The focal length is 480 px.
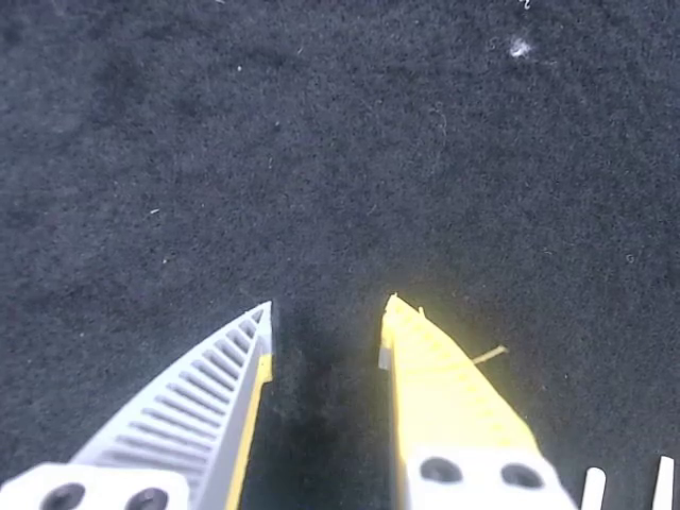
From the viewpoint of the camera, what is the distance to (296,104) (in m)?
0.15

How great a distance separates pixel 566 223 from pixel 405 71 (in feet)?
0.26

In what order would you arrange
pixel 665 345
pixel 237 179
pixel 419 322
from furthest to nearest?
pixel 665 345
pixel 237 179
pixel 419 322

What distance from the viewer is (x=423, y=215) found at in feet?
0.53

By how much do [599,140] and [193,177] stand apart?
146 mm

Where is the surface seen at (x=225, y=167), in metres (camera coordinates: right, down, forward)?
(-0.034, -0.027, 0.146)

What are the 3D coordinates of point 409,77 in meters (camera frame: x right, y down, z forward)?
(0.024, -0.060, 0.161)

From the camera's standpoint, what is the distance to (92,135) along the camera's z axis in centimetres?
13.7

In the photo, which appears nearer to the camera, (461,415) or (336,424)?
(461,415)

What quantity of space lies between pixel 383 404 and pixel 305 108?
0.10m

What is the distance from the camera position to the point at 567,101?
0.578 ft

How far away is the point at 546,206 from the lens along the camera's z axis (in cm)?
17.4

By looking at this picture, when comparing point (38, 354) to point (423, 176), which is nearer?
point (38, 354)

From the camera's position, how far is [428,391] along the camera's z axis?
0.318 feet

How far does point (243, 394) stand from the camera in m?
0.10

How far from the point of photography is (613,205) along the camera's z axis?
18.1cm

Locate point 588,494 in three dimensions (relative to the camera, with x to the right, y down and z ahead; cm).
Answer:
(9.1, 8.7, 17.5)

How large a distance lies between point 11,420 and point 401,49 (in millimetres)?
161

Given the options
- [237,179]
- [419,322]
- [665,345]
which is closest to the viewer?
[419,322]

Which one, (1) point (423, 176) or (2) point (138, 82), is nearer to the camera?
(2) point (138, 82)

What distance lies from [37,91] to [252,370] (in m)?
0.10

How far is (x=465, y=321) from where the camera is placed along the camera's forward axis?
0.542ft
